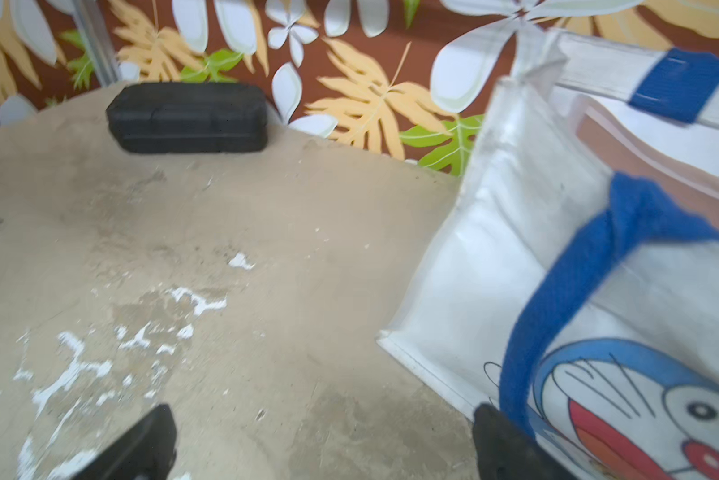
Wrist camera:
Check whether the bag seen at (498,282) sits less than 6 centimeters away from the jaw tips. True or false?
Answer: false
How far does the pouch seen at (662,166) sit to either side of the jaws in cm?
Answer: right 24.4
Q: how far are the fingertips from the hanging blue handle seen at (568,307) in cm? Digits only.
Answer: 11.0
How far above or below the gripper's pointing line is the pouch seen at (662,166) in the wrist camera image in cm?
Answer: up 4.1
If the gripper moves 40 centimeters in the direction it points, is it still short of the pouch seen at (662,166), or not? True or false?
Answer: false
